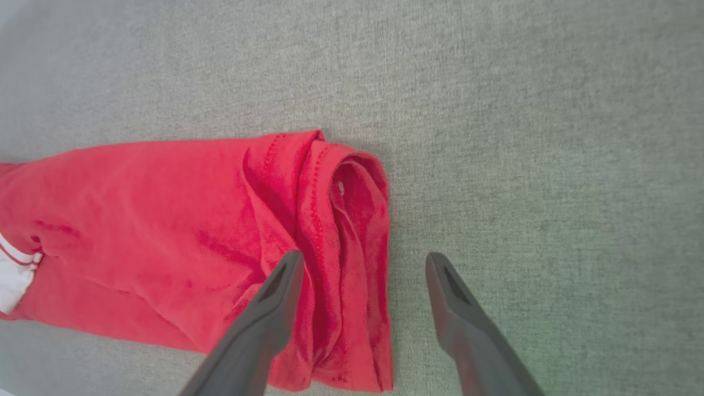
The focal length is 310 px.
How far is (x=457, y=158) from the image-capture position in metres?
0.128

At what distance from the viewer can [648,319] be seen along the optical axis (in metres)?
0.099

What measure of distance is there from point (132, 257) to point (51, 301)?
0.388ft

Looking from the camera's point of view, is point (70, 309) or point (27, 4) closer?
point (70, 309)

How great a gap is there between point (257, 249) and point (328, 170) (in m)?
0.056

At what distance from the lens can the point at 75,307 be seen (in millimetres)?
216

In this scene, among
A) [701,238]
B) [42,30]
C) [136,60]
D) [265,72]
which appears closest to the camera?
[701,238]

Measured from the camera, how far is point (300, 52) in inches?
6.49

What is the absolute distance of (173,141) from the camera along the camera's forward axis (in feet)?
0.604

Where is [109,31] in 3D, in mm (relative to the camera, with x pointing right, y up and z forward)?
(-192, 132, 246)

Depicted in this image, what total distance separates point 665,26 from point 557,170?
65mm

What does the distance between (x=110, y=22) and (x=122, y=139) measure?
0.368 ft

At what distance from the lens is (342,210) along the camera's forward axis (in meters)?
0.128

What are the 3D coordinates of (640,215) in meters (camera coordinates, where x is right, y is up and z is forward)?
(0.100, -0.006, 0.102)

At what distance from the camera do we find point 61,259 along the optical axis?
0.215 meters

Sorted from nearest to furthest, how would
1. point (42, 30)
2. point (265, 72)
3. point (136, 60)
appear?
point (265, 72) < point (136, 60) < point (42, 30)

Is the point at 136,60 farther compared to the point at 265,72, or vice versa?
the point at 136,60

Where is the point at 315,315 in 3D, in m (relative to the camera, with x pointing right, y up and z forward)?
(-0.016, -0.050, 0.132)

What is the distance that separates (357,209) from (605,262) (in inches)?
3.64

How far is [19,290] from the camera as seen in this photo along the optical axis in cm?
24.2

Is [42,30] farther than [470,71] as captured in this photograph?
Yes

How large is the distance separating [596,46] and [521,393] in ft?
0.414

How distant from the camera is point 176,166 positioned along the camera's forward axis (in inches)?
6.52
